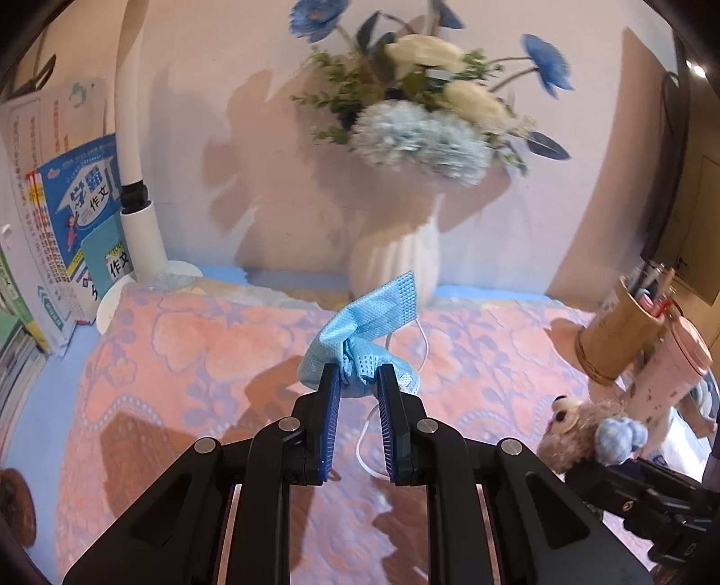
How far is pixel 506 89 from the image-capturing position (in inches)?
8.08

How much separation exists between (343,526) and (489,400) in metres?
0.17

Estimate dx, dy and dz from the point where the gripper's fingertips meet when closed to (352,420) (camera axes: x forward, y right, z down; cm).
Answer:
(7.0, -0.2, 5.7)

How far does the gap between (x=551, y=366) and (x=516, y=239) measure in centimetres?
18.5

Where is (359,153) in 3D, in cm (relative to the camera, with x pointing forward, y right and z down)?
(18.9, 0.3, -11.3)

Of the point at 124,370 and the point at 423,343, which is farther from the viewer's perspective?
the point at 423,343

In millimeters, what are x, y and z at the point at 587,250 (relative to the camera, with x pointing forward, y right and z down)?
(350, 403, -89)

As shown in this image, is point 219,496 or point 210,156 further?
point 210,156

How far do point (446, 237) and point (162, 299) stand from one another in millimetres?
351

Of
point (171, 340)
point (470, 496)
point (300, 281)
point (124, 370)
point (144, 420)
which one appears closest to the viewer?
point (470, 496)

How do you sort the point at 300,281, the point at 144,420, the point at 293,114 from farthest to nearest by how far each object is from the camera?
1. the point at 300,281
2. the point at 293,114
3. the point at 144,420

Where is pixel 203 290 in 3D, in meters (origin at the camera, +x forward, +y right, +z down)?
(0.282, -0.174, -0.013)

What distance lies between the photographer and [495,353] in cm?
27.2

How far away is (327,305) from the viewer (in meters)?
0.31

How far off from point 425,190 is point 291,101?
17.6cm

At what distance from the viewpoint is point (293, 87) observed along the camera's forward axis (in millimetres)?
220

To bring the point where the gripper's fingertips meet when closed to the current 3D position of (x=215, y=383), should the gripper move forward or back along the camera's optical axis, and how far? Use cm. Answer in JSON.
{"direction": "forward", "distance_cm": 7.0}

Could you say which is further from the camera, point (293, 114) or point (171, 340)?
point (293, 114)

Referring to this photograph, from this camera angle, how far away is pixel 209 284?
0.962 ft

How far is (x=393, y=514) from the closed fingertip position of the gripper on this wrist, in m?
0.11

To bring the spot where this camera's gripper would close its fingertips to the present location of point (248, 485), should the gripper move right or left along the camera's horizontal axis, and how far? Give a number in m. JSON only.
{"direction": "left", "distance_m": 0.026}

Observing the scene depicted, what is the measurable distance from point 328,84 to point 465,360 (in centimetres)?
31.8

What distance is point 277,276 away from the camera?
0.35m

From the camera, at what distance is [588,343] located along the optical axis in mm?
268

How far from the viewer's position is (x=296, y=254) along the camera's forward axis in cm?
35.3

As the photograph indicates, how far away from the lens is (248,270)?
35.8cm

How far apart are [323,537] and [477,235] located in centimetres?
36.9
